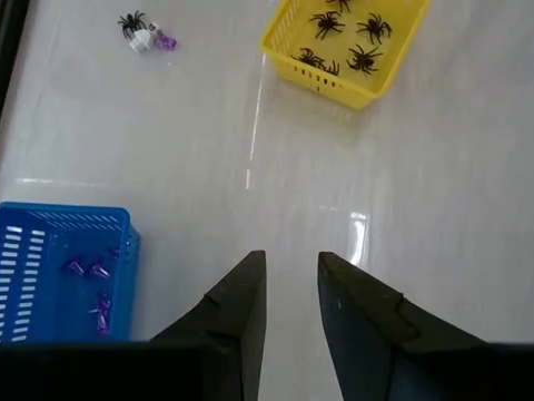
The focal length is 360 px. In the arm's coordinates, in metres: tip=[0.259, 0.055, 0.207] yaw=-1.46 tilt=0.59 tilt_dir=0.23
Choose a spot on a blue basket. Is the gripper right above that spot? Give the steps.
Blue basket: pixel (18, 267)
Where the gripper would land: (293, 283)
Error right in the image ≈ -0.231 m
Error up in the image ≈ 0.012 m
Image right, in the arm's axes = (cos(yaw), sin(yaw)) = (cos(-1.46), sin(-1.46)) = (0.111, -0.994)
Image up, in the arm's axes = (-sin(yaw), cos(yaw)) = (0.994, 0.111)
Move = error right * image right + error up * image up = -0.231 * (0.111, -0.994) + 0.012 * (0.994, 0.111) = (-0.014, 0.231) m
New position = tip + move = (0.259, 0.055) + (-0.014, 0.231) = (0.245, 0.286) m
Length of the move = sqrt((-0.014)^2 + 0.231^2) = 0.231 m
Lined up (within 0.02 m)? 0.231 >= 0.02, so no
